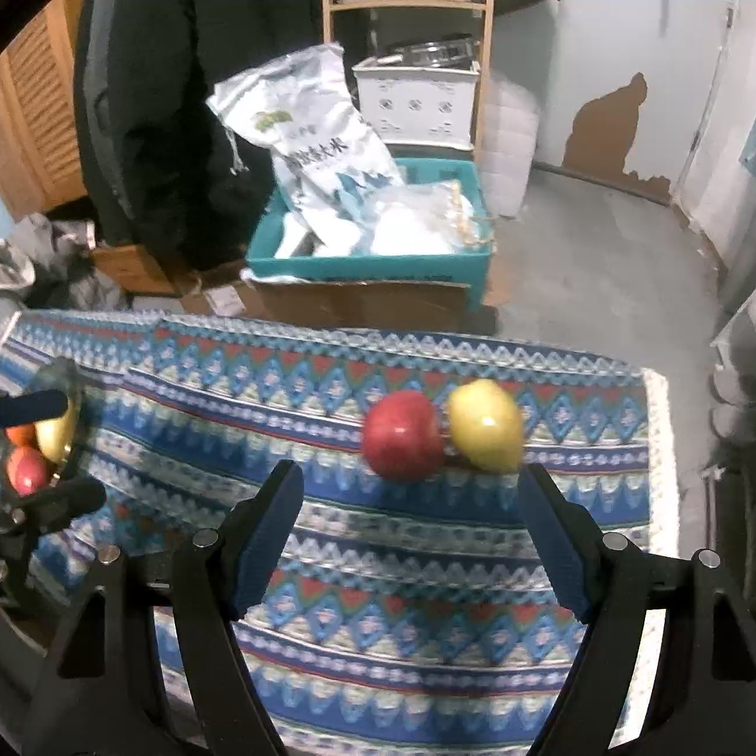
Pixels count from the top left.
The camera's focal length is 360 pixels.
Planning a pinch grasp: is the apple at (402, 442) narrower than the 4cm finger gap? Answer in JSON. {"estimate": false}
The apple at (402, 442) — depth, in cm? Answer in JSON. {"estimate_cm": 25.1}
